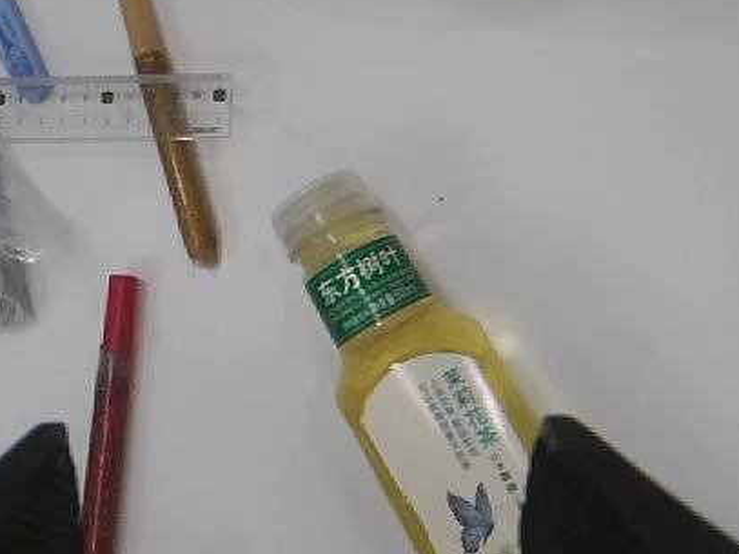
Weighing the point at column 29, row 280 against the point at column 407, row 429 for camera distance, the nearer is the point at column 407, row 429.
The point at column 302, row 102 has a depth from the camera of 38.5cm.
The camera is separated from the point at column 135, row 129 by 38.9cm.
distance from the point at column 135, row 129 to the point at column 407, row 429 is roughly 18.6cm
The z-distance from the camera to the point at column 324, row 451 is 36.5cm.
